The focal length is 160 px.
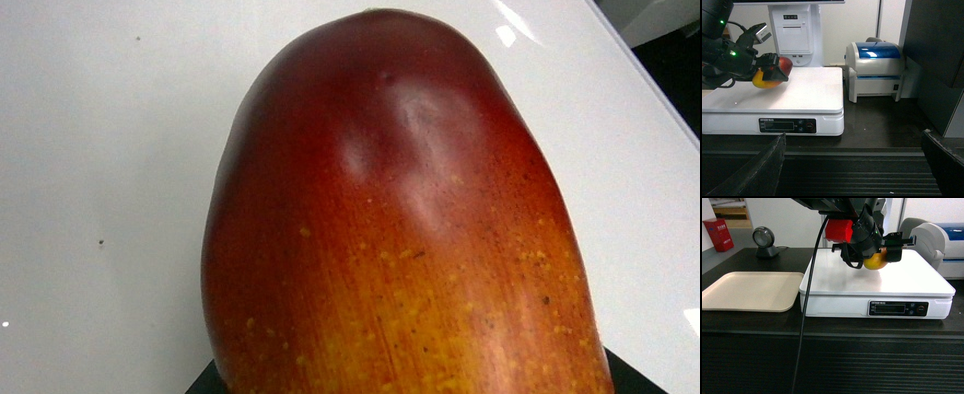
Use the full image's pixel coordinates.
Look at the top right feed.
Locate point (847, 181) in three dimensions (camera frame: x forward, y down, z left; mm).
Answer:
(431, 209, -28)

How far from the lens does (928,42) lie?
1.148 ft

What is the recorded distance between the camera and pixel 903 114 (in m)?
0.502

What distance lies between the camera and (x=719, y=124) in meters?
0.384

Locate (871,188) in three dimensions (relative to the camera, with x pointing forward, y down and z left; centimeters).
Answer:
(43.7, 22.9, -9.2)

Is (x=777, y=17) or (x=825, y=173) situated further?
(x=777, y=17)

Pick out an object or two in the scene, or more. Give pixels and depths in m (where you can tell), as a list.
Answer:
- scale (808, 92)
- checkout (857, 179): 0.428 m
- white terminal (790, 32): 0.580 m
- white-and-blue printer (876, 69): 0.498 m
- mango (786, 64): 0.393 m

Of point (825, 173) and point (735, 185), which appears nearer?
point (735, 185)

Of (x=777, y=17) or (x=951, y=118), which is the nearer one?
(x=951, y=118)

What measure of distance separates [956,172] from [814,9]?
2.047ft

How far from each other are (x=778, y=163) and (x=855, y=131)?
0.359 m

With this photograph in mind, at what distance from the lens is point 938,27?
314mm

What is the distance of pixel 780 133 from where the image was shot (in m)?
0.380

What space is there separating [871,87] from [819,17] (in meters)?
0.328

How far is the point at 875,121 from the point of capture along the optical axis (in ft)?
1.552

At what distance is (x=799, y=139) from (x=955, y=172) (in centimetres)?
36.5

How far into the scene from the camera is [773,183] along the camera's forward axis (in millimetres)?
85

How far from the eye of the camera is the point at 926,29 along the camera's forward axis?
1.174 ft
